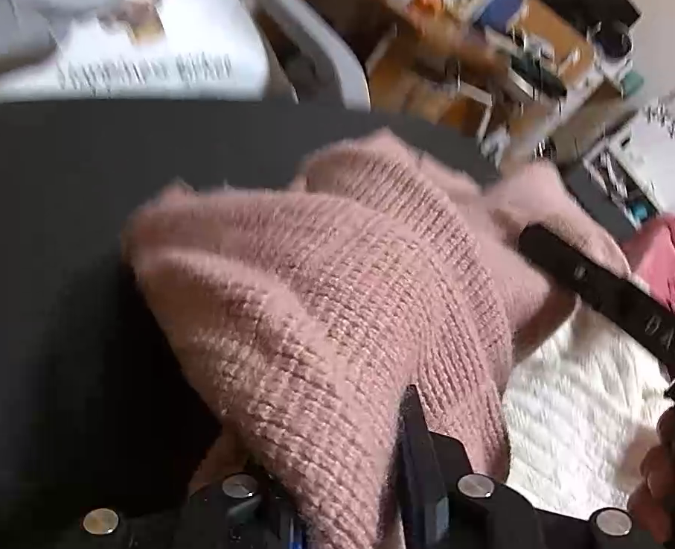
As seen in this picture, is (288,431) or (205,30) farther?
(205,30)

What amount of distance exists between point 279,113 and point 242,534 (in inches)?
16.54

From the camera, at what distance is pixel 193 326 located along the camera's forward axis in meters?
0.106

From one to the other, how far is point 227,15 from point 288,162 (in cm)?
46.1

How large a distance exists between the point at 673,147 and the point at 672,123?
5.73 inches

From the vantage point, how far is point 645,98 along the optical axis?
2136mm

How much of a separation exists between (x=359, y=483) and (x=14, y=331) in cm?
21.0

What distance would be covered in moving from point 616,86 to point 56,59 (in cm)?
251.0

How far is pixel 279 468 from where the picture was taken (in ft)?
0.261

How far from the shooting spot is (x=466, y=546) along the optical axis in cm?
6.5

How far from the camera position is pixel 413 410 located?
10.1 centimetres

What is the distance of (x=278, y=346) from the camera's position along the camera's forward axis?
0.093m

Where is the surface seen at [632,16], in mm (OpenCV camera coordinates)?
(1524, -1352, 1755)

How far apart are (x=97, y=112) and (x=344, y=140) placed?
247mm

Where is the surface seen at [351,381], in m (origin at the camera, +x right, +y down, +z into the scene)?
(0.003, 0.022, 0.092)

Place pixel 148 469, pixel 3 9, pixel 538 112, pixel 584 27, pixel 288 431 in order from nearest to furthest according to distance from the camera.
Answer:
pixel 288 431 → pixel 148 469 → pixel 3 9 → pixel 538 112 → pixel 584 27

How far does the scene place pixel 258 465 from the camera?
0.084m

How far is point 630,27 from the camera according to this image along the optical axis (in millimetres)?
1859

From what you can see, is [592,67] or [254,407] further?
[592,67]

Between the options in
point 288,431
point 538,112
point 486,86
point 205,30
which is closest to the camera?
point 288,431

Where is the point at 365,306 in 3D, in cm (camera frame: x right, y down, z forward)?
(0.6, 0.7, 10.6)

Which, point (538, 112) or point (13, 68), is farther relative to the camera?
point (538, 112)

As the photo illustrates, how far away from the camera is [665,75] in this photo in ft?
6.814
